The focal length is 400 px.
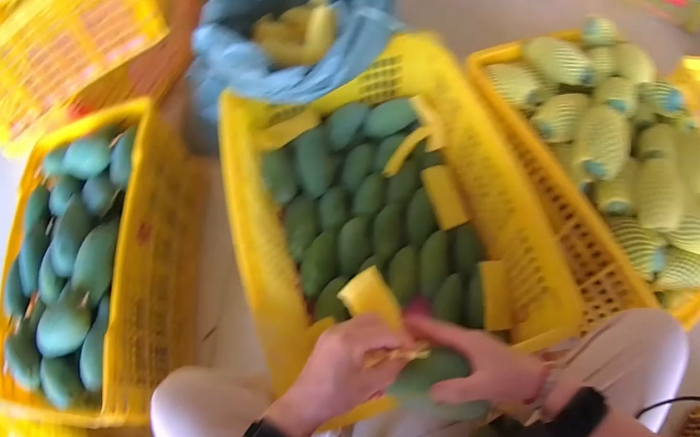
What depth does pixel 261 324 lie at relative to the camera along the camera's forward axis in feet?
1.72

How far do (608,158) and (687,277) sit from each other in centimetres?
23.8

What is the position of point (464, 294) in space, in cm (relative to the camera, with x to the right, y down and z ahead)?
(21.2, 14.2, 70.5)

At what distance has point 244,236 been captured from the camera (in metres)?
0.56

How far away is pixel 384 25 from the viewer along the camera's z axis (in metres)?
0.58

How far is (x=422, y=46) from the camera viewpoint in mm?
710

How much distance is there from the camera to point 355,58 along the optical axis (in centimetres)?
58.0

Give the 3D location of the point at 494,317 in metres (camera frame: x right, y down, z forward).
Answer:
(0.260, 0.181, 0.669)

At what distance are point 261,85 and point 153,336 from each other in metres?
0.48

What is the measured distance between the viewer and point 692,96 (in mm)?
638

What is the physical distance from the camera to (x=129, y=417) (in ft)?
1.66

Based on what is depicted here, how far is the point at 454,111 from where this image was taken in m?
0.71

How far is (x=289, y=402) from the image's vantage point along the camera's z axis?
301mm

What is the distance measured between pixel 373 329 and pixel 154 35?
0.84m

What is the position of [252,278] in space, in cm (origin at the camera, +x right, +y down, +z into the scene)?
(-13.7, 7.9, 53.0)
